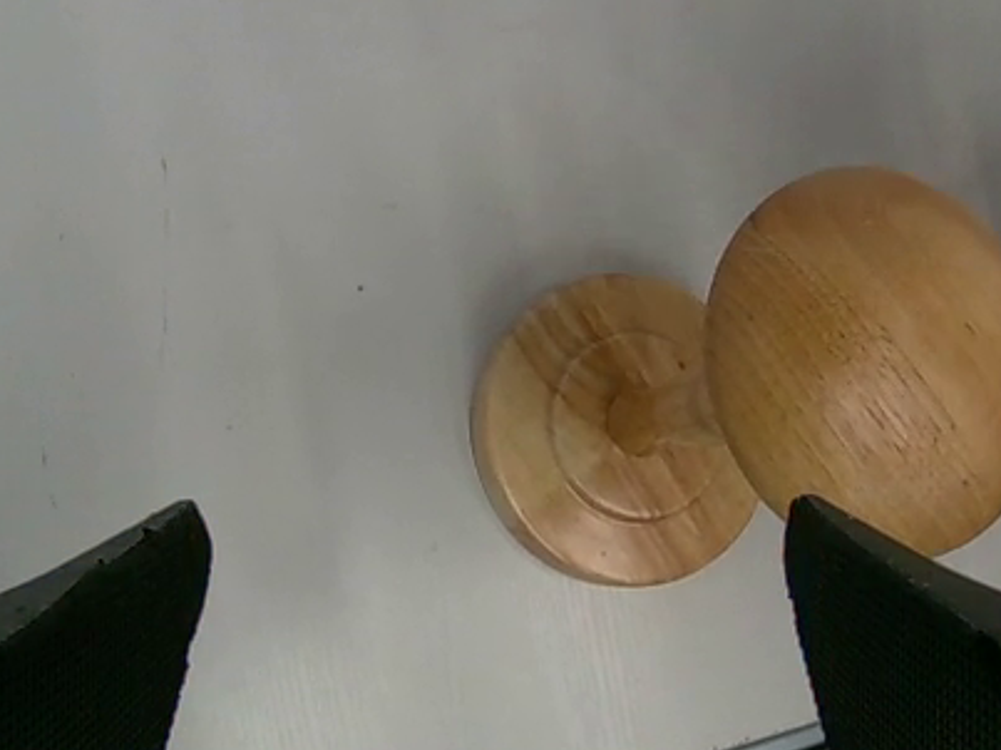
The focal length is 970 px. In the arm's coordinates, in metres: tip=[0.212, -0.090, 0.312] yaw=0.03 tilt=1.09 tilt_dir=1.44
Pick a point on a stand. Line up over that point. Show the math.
Stand: at (796, 378)
Where the gripper would land: (308, 545)
Gap right in the image ≈ 0.111 m
Gap up in the image ≈ 0.042 m
Image right, in the arm's axes = (cos(yaw), sin(yaw)) = (cos(0.03), sin(0.03)) = (1.000, 0.030)
Image up, in the arm's axes = (-sin(yaw), cos(yaw)) = (-0.030, 1.000)
Move = gap right × image right + gap up × image up = 0.111 × (1.000, 0.030) + 0.042 × (-0.030, 1.000) = (0.110, 0.045) m
Goal = tip + move = (0.212, -0.090) + (0.110, 0.045) = (0.322, -0.045) m
Distance to move = √(0.110² + 0.045²) = 0.119 m
Lined up before moving (within 0.02 m)? 0.119 ≥ 0.02, so no
